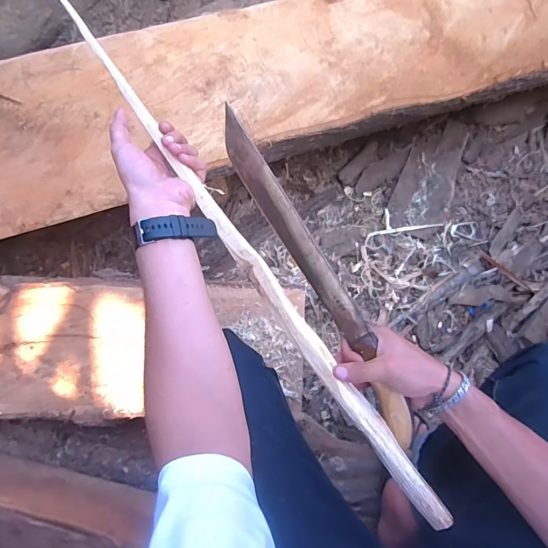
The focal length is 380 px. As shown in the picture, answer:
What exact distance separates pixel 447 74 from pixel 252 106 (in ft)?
1.397

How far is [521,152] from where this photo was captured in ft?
3.315

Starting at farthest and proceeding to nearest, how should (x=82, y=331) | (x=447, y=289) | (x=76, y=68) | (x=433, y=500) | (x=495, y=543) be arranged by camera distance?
(x=447, y=289) > (x=82, y=331) > (x=76, y=68) > (x=495, y=543) > (x=433, y=500)

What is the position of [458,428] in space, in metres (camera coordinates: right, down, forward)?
(0.196, 0.162, 0.396)

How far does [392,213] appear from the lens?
99.4 centimetres

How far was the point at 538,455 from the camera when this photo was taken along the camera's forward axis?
361 mm

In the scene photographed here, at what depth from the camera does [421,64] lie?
76.7cm

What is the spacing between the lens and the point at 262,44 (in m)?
0.698

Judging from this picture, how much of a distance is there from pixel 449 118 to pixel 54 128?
0.951 meters

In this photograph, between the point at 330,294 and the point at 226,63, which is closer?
the point at 330,294

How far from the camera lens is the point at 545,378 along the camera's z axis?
0.413m

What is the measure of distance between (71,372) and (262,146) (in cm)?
57.1

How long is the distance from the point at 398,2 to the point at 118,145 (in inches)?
25.52

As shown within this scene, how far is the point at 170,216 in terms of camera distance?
382mm

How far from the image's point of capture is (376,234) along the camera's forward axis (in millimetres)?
973

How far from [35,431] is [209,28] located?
0.856m

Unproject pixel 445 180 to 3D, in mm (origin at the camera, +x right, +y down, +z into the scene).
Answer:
(461, -250, 990)

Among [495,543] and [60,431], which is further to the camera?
[60,431]

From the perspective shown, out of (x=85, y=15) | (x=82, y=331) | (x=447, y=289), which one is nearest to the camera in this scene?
(x=82, y=331)

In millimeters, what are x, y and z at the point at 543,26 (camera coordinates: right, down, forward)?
(572, -525, 771)

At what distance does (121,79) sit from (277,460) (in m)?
0.449

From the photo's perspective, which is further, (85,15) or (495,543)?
(85,15)

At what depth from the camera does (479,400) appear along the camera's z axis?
0.384 meters
